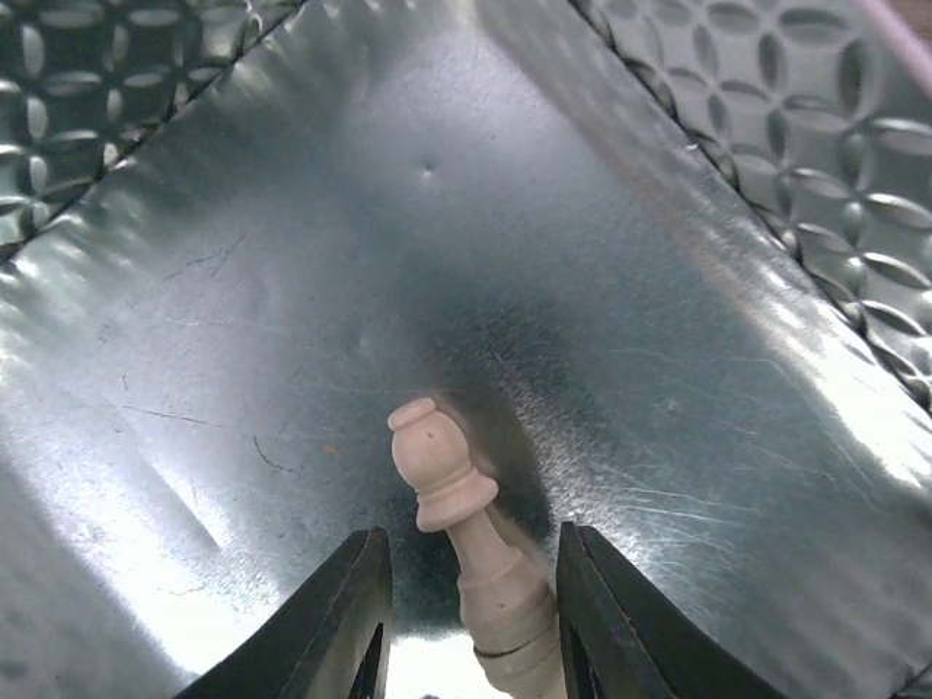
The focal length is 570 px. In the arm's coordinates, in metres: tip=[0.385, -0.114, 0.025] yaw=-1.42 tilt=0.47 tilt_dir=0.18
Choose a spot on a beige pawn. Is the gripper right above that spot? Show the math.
Beige pawn: pixel (506, 597)
Going straight down, the gripper lands at: (475, 560)
Gap right in the image ≈ 0.004 m
Gap up in the image ≈ -0.005 m
Image right, in the arm's axes = (cos(yaw), sin(yaw)) = (cos(-1.42), sin(-1.42)) = (0.150, -0.989)
Image up, in the arm's axes = (-sin(yaw), cos(yaw)) = (0.989, 0.150)
Move = gap right × image right + gap up × image up = 0.004 × (0.150, -0.989) + (-0.005) × (0.989, 0.150) = (-0.004, -0.005) m
Target = tip + move = (0.385, -0.114) + (-0.004, -0.005) = (0.381, -0.119) m
Length of the move = √((-0.004)² + (-0.005)²) = 0.006 m
Lined up (within 0.02 m)? 0.006 < 0.02, so yes
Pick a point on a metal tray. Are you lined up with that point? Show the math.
Metal tray: pixel (439, 200)
Going straight down, the gripper lands at: (475, 560)
Gap right in the image ≈ -0.006 m
Gap up in the image ≈ 0.065 m
Image right, in the arm's axes = (cos(yaw), sin(yaw)) = (cos(-1.42), sin(-1.42)) = (0.150, -0.989)
Image up, in the arm's axes = (-sin(yaw), cos(yaw)) = (0.989, 0.150)
Move = gap right × image right + gap up × image up = -0.006 × (0.150, -0.989) + 0.065 × (0.989, 0.150) = (0.063, 0.016) m
Target = tip + move = (0.385, -0.114) + (0.063, 0.016) = (0.448, -0.098) m
Length of the move = √(0.063² + 0.016²) = 0.065 m
Lined up (within 0.02 m)? 0.065 ≥ 0.02, so no
